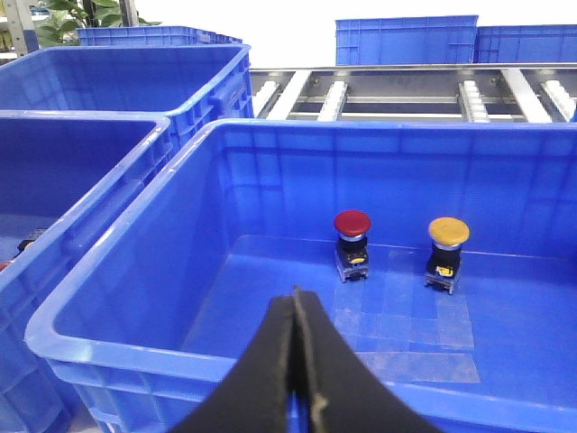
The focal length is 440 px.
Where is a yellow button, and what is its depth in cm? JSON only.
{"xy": [447, 230], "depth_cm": 44.1}
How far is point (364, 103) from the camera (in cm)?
105.8
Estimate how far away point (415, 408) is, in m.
0.20
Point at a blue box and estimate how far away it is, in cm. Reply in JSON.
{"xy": [427, 40], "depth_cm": 138.2}
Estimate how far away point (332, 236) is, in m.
0.55
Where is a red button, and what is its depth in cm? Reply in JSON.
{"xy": [353, 223], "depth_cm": 46.4}
